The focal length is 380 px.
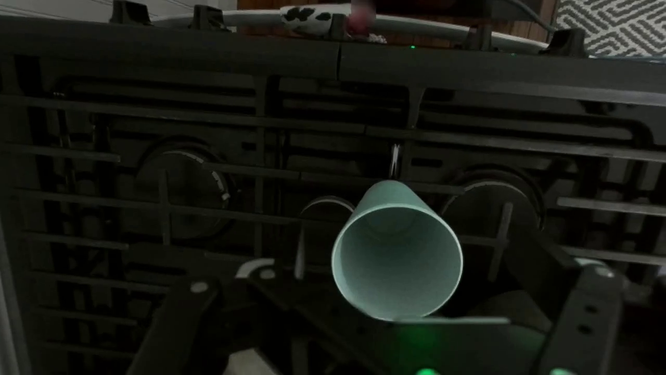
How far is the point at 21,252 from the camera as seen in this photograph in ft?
1.472

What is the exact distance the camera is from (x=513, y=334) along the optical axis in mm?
92

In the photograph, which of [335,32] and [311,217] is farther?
[311,217]

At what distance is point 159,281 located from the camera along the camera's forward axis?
47.6 centimetres

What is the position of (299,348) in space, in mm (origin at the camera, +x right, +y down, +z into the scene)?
(-9, 40, 96)

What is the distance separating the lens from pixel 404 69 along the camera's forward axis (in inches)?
13.66

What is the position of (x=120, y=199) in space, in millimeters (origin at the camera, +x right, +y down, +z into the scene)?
(-231, 11, 412)

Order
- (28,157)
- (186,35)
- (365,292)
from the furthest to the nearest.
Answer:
(28,157)
(186,35)
(365,292)

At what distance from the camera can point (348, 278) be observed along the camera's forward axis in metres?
0.286

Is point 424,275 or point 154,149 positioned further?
point 154,149

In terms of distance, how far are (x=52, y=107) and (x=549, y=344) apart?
0.477 meters

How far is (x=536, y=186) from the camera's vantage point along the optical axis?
0.413 metres

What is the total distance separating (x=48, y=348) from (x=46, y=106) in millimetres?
314

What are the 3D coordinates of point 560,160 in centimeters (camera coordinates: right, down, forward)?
(24.0, -3.1, 40.6)

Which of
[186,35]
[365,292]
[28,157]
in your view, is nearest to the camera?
[365,292]

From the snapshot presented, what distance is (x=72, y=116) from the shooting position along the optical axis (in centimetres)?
41.8

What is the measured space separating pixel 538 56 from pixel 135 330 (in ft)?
1.800

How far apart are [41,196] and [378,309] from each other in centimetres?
39.3

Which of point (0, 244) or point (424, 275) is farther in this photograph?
point (0, 244)

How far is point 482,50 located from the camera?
0.348 metres

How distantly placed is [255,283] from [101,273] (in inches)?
17.81

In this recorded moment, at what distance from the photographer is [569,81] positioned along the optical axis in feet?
1.109

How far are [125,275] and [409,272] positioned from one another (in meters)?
0.362
